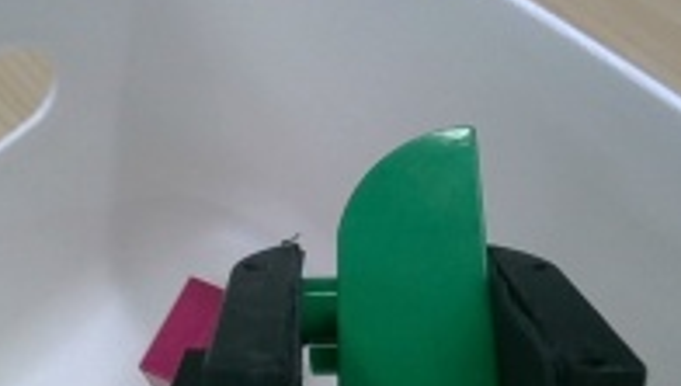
From the lens, the green brick at <418, 339> is about 9.3 cm away.
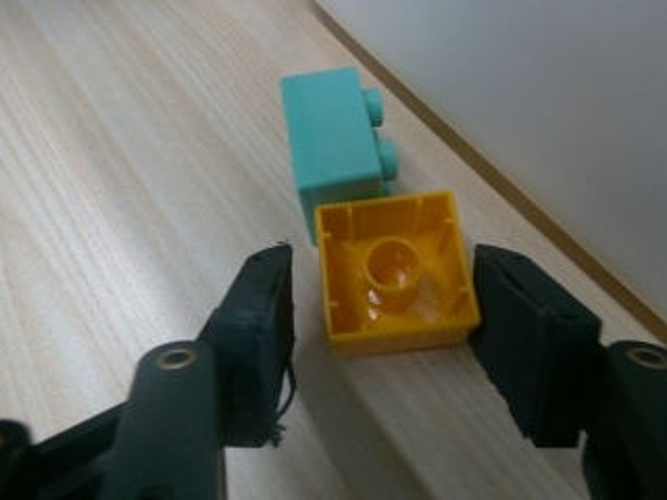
From the lens, the spot at pixel <601, 105> is about 7.9 cm away.
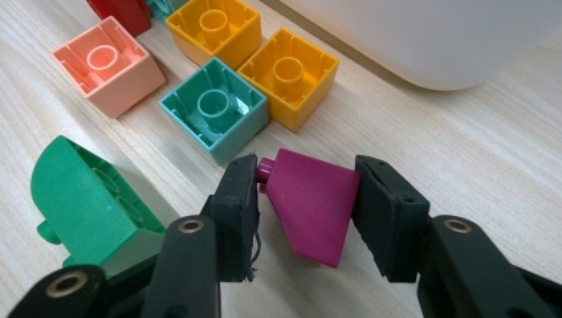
From the lens, the spot at pixel <112, 180> is about 11.4 cm away.
